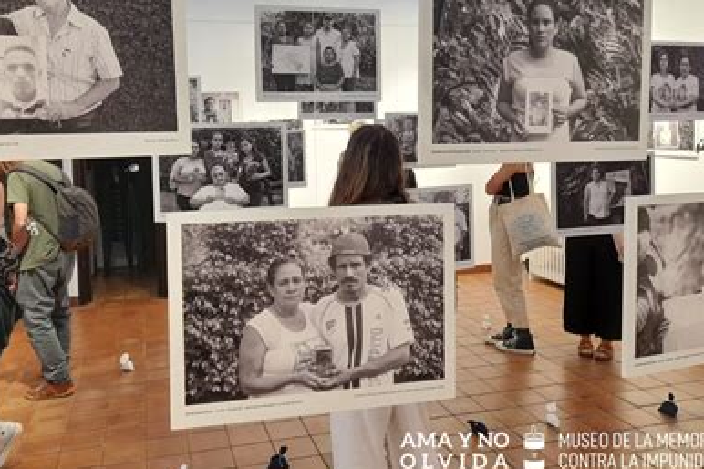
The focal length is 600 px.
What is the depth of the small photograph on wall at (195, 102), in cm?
463.7
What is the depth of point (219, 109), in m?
4.867
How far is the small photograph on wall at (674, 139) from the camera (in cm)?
361.0
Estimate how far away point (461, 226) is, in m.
2.138
